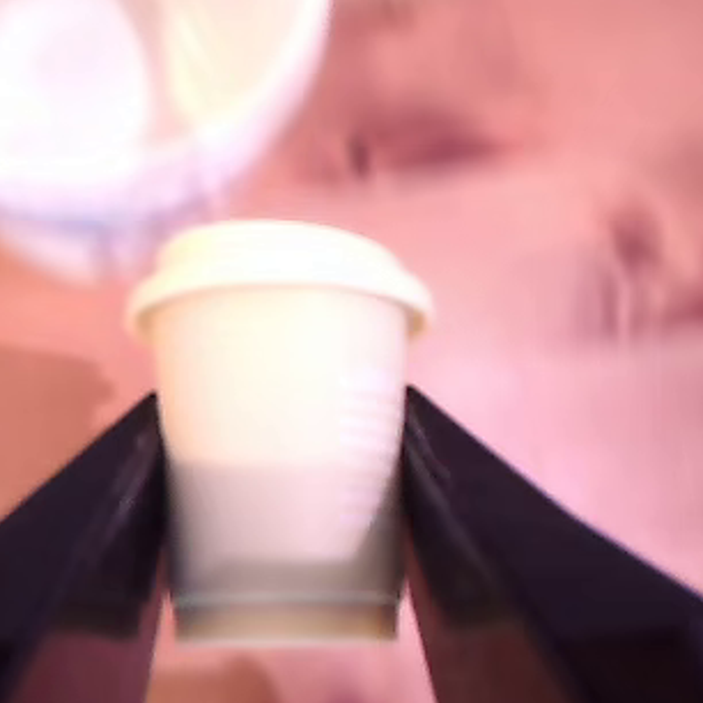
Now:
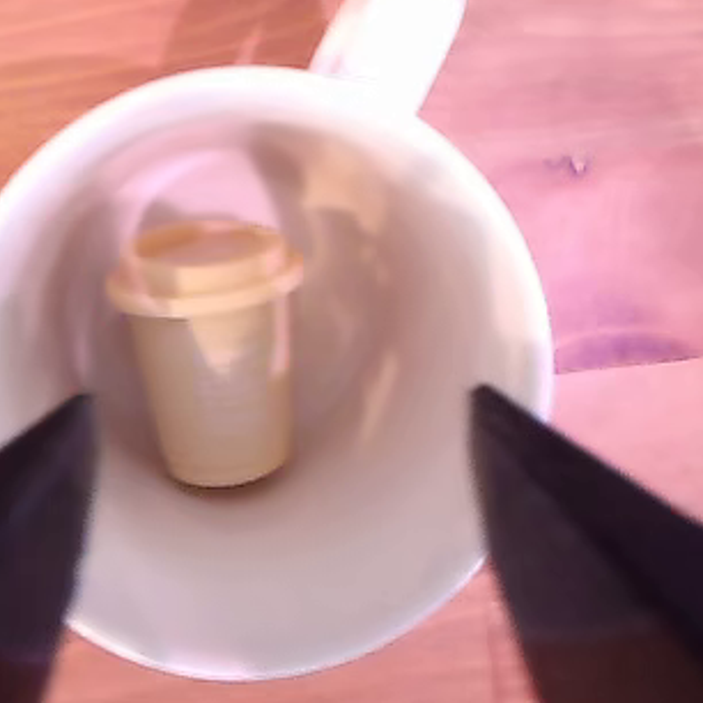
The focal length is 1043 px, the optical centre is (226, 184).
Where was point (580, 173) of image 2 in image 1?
[399, 10]
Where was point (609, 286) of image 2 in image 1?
[437, 99]
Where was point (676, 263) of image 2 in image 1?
[491, 78]
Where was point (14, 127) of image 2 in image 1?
out of view
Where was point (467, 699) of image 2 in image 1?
hidden
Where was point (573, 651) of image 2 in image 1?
on the gripper
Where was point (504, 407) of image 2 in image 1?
on the gripper
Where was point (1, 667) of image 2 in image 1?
on the gripper
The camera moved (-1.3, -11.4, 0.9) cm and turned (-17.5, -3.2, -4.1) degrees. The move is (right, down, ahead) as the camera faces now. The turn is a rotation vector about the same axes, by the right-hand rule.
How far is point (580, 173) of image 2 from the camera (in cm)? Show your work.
In image 1: (399, 10)
Lens distortion: small
Without the rotation = (399, 10) rotated by (17.5, 3.2, 4.1) degrees = (507, -334)
Parallax in y = -334 - 173 = -507 px
Pixels from centre = -334 - 184 = -518 px
Depth = (focal length * move down - pixels from centre * move ahead) / parallax = (1043 * (-11.4) - (-518) * 0.9) / (-507) = (-11890.2 - (-466.2)) / (-507) = -11424 / (-507) = 22.5 cm
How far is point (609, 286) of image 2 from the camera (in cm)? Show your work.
In image 1: (437, 99)
Lens distortion: small
Without the rotation = (437, 99) rotated by (17.5, 3.2, 4.1) degrees = (535, -225)
Parallax in y = -225 - 286 = -511 px
Pixels from centre = -225 - 184 = -409 px
Depth = (focal length * move down - pixels from centre * move ahead) / parallax = (1043 * (-11.4) - (-409) * 0.9) / (-511) = (-11890.2 - (-368.1)) / (-511) = -11522.1 / (-511) = 22.5 cm
